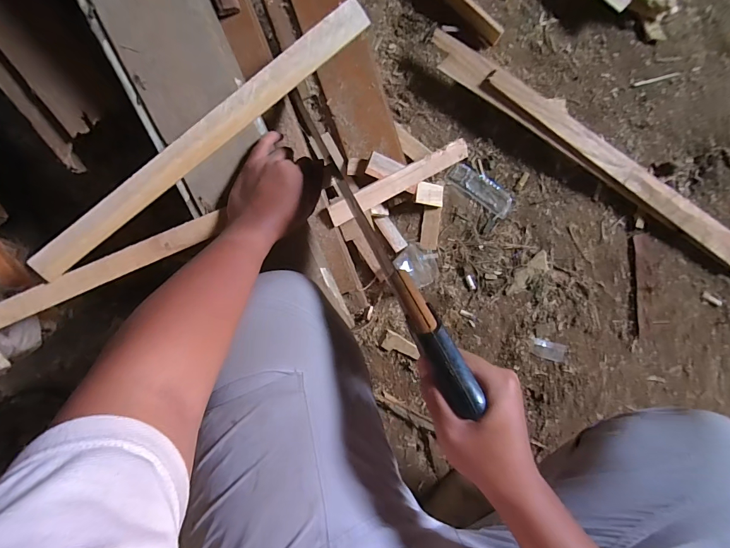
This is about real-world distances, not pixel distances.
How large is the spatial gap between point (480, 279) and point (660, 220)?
1.062ft

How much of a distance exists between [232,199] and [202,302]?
18.3 cm

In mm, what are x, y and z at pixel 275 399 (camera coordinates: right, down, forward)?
(-84, 118, 336)

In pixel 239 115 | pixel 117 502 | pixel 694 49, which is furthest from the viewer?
pixel 694 49

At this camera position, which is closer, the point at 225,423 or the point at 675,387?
the point at 225,423

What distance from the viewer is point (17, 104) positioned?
0.469m

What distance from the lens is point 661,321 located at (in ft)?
2.177

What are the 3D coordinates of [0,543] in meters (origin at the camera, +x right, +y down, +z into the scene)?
(-0.156, 0.115, 0.154)

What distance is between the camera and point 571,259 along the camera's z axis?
2.156ft

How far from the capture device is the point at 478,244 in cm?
66.1

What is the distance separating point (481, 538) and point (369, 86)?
62.6cm

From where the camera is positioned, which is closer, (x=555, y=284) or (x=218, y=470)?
(x=218, y=470)

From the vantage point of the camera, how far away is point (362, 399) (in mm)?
399

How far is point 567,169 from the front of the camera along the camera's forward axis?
63.7cm

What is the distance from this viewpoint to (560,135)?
603 millimetres

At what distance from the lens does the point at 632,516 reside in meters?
0.364

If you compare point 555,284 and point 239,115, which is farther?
point 555,284

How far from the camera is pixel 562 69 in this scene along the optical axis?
2.090 feet

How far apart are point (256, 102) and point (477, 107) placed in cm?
40.4

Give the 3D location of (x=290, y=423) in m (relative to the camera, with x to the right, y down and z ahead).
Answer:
(-0.070, 0.139, 0.333)

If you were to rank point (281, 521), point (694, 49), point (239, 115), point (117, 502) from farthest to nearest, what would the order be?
1. point (694, 49)
2. point (239, 115)
3. point (281, 521)
4. point (117, 502)

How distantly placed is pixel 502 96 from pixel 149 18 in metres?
0.519

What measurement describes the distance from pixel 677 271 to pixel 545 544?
23.73 inches
